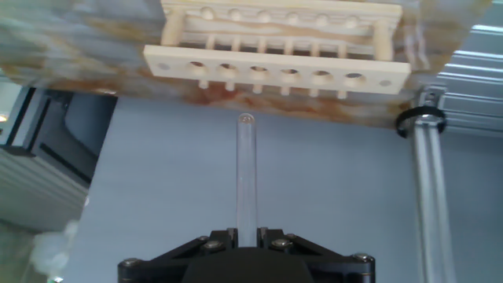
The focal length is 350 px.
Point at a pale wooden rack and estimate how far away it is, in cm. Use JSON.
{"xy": [313, 26], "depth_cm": 37.0}
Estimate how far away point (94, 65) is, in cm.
49.8
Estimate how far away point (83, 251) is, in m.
0.619
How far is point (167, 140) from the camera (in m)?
0.710
